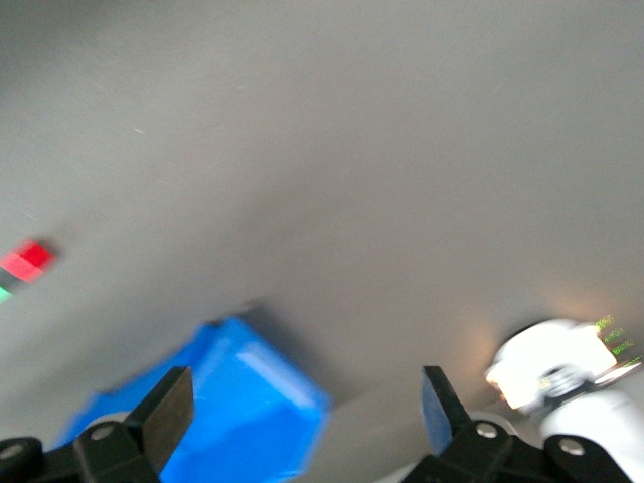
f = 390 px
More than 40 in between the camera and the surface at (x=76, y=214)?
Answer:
no
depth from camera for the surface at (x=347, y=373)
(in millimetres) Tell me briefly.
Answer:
Relative to the camera, the surface at (x=347, y=373) sits at a depth of 703 mm.
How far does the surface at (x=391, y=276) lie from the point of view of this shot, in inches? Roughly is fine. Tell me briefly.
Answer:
The surface at (x=391, y=276) has a depth from the camera of 24 in.
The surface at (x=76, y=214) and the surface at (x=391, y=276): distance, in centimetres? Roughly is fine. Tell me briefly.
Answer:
The estimated distance from the surface at (x=391, y=276) to the surface at (x=76, y=214) is 46 cm.
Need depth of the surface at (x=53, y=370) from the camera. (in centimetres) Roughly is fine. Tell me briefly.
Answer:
The surface at (x=53, y=370) has a depth from the camera of 65 cm.
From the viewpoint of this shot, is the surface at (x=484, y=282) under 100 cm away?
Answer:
yes
